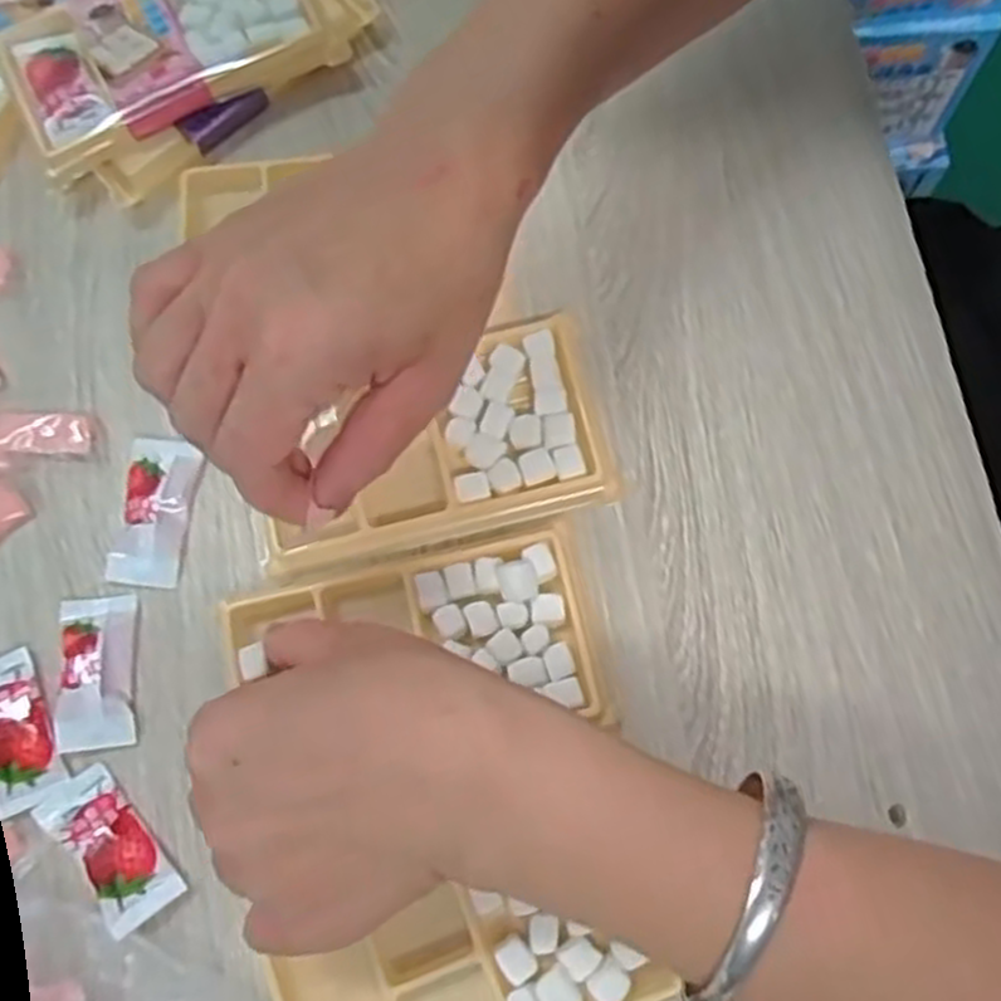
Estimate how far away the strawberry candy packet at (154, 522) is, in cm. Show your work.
Edge pixels: (172, 439), (138, 587)
Physical span ≈ 5.9 cm
Apparent span = √((172 - 138)² + (587 - 439)²) = 152 px
Focal length ≈ 960 px
Depth = focal length × physical span / apparent span = 960 × 5.9 / 152 = 37.3 cm
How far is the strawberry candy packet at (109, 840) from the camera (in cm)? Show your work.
Edge pixels: (60, 782), (152, 917)
Physical span ≈ 5.8 cm
Apparent span = √((152 - 60)² + (917 - 782)²) = 163 px
Depth = focal length × physical span / apparent span = 960 × 5.8 / 163 = 34.2 cm
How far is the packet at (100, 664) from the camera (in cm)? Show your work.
Edge pixels: (96, 597), (95, 751)
Physical span ≈ 5.7 cm
Apparent span = √((96 - 95)² + (751 - 597)²) = 154 px
Depth = focal length × physical span / apparent span = 960 × 5.7 / 154 = 35.5 cm
